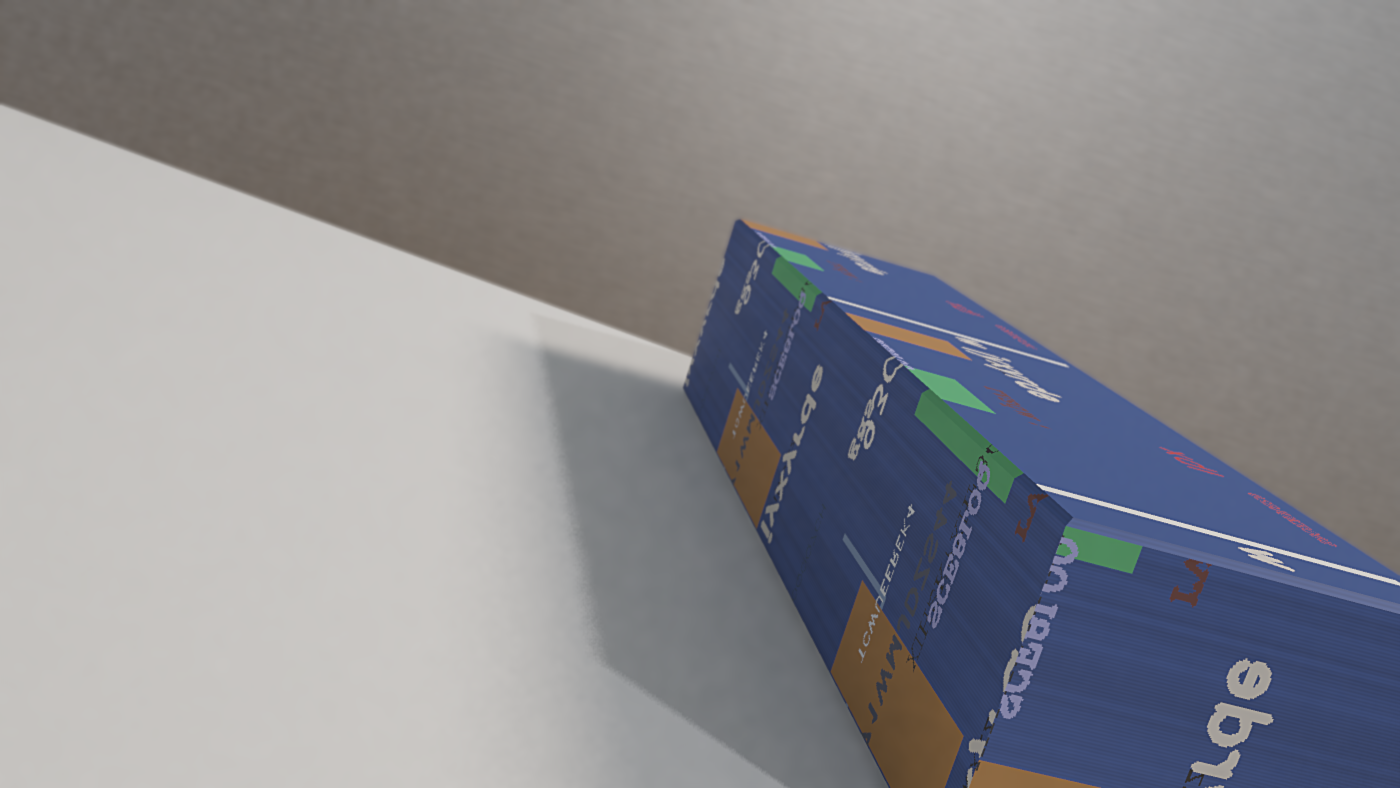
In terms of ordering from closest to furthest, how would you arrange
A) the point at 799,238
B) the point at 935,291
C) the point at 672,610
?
1. the point at 672,610
2. the point at 935,291
3. the point at 799,238

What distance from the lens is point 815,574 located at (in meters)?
0.220

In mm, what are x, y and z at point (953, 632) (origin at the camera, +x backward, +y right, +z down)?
(-169, 27, 25)

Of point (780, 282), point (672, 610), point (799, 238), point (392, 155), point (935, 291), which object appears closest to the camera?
point (672, 610)

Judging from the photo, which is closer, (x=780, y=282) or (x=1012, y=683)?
(x=1012, y=683)

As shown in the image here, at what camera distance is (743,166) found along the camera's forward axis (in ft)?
9.549

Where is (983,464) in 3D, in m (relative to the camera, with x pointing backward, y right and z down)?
(-0.173, 0.031, 0.008)

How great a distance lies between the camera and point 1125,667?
15.4cm

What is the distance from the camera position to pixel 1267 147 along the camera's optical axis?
295.7 cm

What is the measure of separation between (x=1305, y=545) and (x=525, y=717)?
85 mm

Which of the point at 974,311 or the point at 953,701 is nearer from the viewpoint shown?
the point at 953,701

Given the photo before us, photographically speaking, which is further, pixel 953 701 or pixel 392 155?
pixel 392 155

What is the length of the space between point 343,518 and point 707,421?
116 millimetres

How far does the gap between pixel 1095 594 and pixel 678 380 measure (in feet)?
0.685

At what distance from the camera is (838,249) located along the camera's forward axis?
336 mm

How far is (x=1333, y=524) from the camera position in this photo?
313.5 centimetres

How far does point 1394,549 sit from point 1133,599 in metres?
3.295

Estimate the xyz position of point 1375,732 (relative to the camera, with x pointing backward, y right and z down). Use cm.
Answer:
(-16.0, 6.8, 3.4)

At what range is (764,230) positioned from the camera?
327 mm

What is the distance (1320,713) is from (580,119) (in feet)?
9.121

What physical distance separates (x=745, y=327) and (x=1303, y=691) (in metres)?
0.158

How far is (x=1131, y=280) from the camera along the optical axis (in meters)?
3.000

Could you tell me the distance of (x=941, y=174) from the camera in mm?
2934
